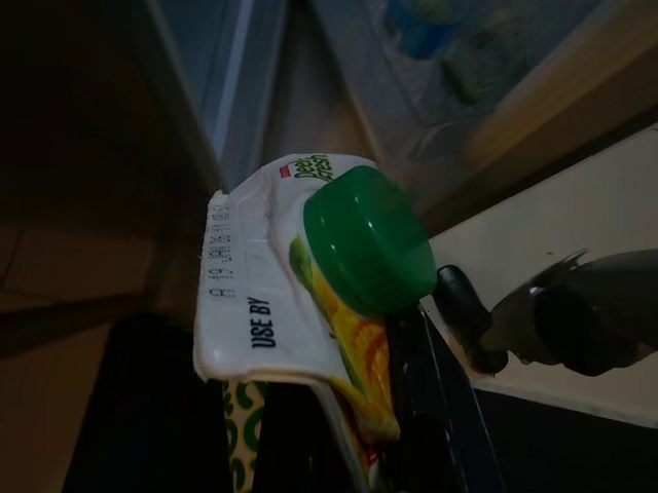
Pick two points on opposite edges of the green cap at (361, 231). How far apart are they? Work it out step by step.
Real size ~ 2.4 cm
Edges: (334, 181), (403, 307)
Size in the image = sqrt((403 - 334)**2 + (307 - 181)**2) = 144 px
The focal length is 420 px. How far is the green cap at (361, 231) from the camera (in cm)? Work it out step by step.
Depth = focal length * real size / size in the image = 420 * 2.4 / 144 = 7.0 cm
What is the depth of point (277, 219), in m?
0.076
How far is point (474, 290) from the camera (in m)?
0.697
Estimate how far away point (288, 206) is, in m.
0.077
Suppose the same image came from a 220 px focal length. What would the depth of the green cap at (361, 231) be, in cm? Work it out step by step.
Depth = focal length * real size / size in the image = 220 * 2.4 / 144 = 3.7 cm
